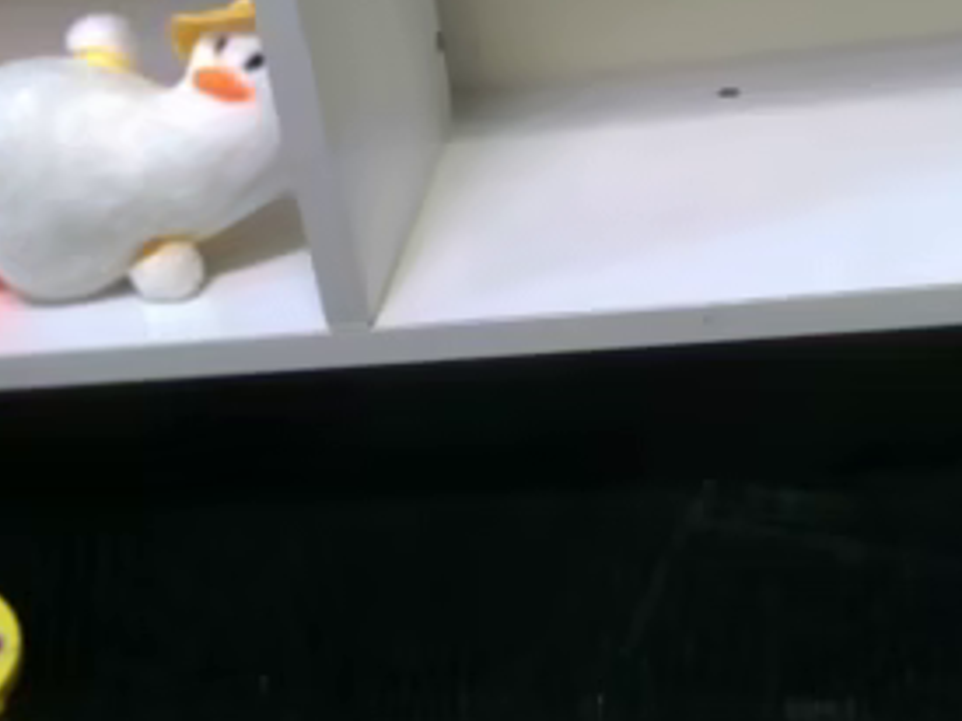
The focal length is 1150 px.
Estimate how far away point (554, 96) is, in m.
0.479
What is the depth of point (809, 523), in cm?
35.5
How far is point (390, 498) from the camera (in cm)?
39.8
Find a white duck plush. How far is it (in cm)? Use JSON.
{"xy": [110, 166], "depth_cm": 34.2}
